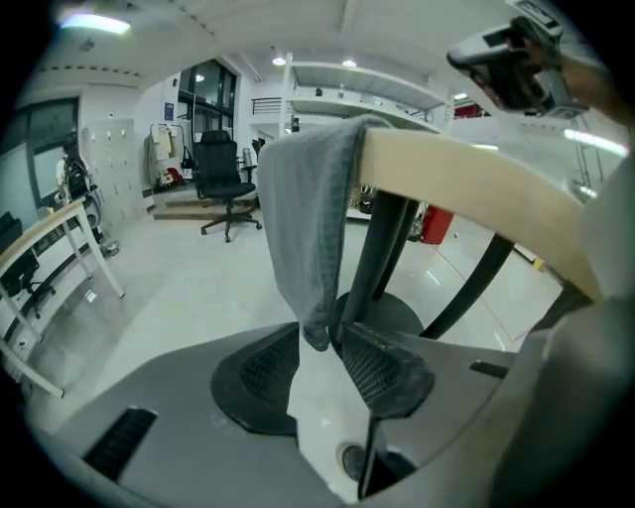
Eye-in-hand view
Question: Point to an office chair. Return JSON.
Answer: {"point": [219, 174]}

